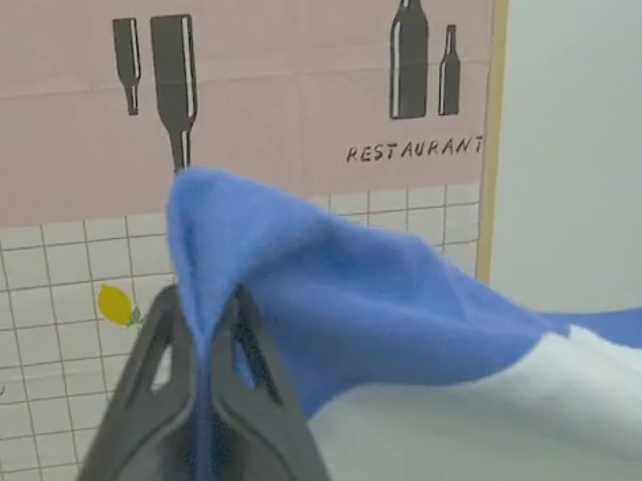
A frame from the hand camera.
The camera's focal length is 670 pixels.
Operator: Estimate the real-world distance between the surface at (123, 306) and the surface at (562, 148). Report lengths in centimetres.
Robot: Approx. 69.6 cm
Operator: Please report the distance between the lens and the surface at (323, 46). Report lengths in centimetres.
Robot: Approx. 75.3 cm
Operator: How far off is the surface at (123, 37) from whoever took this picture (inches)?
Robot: Approx. 26.7 in
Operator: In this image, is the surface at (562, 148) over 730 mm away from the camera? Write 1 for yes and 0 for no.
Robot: 1
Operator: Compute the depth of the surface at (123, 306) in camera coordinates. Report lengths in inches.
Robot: Approx. 30.0 in
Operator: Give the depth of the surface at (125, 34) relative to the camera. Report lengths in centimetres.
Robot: Approx. 67.9 cm
